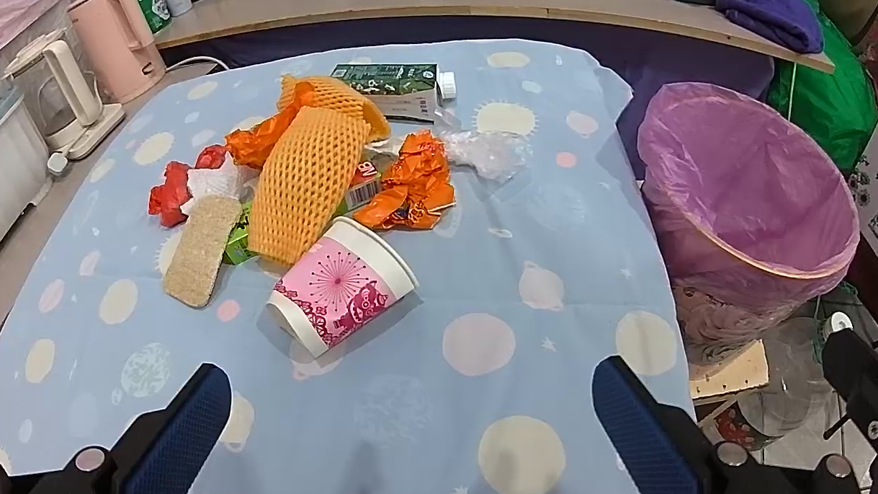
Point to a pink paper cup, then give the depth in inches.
(344, 296), 11.0 in

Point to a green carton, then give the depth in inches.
(397, 89), 16.8 in

